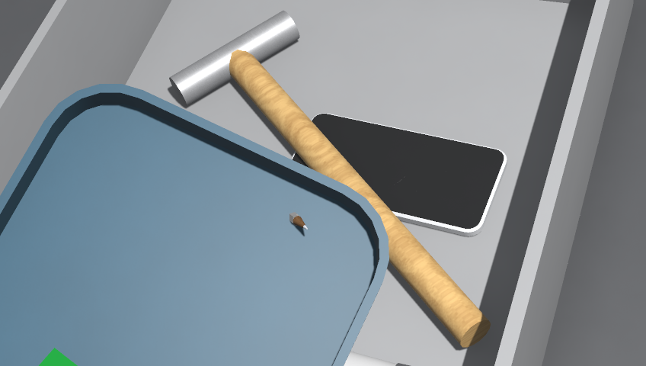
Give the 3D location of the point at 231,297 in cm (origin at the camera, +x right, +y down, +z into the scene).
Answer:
(-5.7, 7.2, 70.2)

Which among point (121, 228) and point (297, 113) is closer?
point (121, 228)

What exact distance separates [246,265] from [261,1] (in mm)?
341

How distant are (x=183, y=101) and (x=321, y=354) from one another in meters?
0.302

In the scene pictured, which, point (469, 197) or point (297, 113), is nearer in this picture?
point (469, 197)

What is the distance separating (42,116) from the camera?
84.2 cm

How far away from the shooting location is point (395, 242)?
77.7 centimetres

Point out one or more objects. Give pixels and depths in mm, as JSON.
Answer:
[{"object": "hammer", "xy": [328, 162], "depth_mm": 828}]

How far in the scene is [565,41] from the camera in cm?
89.0

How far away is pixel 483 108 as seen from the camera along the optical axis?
0.865 m

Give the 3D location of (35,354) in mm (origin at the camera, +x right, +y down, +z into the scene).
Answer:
(-176, 105, 687)

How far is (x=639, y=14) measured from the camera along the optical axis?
0.897 m

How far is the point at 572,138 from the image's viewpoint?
689 mm

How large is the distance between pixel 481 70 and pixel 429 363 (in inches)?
10.13

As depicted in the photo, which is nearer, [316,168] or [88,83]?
[316,168]

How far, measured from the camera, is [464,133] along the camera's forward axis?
85.4cm

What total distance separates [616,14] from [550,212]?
0.212 metres

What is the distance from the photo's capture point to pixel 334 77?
0.911 metres
